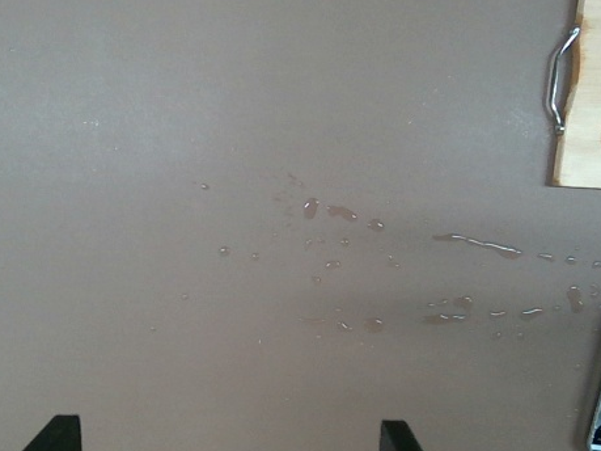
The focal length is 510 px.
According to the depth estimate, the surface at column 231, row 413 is 63.1 centimetres from the camera.
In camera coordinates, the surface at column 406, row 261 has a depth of 62.3 centimetres.
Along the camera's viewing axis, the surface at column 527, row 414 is 65.6 centimetres out.
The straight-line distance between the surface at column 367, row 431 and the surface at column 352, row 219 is 27.5 centimetres.
